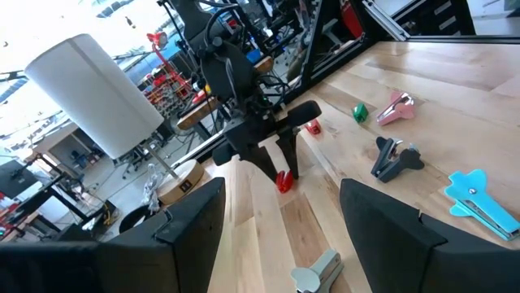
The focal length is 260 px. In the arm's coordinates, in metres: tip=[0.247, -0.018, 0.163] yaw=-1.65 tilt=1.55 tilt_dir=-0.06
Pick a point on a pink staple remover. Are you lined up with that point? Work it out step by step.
Pink staple remover: pixel (400, 109)
Spot straight below the gripper: below the picture
Offset right in the picture ~ 0.140 m
Offset up in the picture ~ 0.280 m
Picture right, in the arm's axes = (cos(yaw), sin(yaw)) = (cos(-1.65), sin(-1.65)) = (-0.079, -0.997)
Picture up, in the arm's axes = (-sin(yaw), cos(yaw)) = (0.997, -0.079)
Move = offset right * picture right + offset up * picture up = 0.140 * (-0.079, -0.997) + 0.280 * (0.997, -0.079) = (0.268, -0.162) m
Goal = tip + move = (0.247, -0.018) + (0.268, -0.162) = (0.515, -0.180) m
Distance to move = sqrt(0.268**2 + (-0.162)**2) = 0.313 m
Lined up (within 0.02 m)? 0.313 >= 0.02, so no
